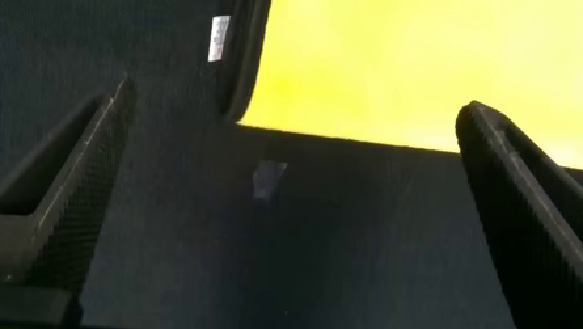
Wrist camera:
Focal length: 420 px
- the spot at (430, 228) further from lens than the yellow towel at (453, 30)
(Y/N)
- Y
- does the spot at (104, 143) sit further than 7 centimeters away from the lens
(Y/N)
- Y
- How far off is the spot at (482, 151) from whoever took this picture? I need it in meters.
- 0.119 meters
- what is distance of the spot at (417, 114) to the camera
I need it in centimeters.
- 27.8 centimeters
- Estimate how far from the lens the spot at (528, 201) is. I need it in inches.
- 3.9 inches
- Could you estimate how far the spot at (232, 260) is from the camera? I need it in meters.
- 0.276 meters
